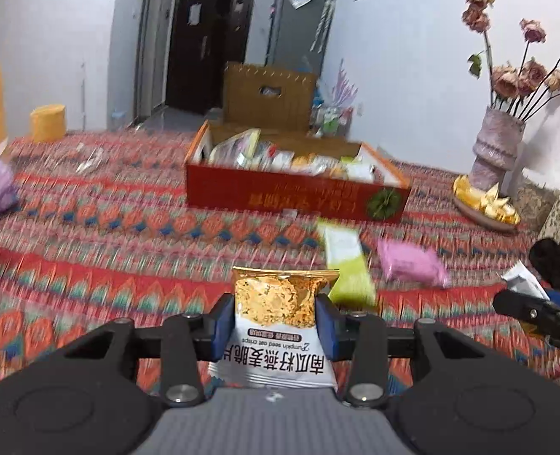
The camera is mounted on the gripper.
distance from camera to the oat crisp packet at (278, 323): 13 centimeters
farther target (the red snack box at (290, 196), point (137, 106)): Point (137, 106)
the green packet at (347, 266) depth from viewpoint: 33 centimeters
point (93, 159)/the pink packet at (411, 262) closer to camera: The pink packet at (411, 262)
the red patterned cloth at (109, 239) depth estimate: 33 centimeters
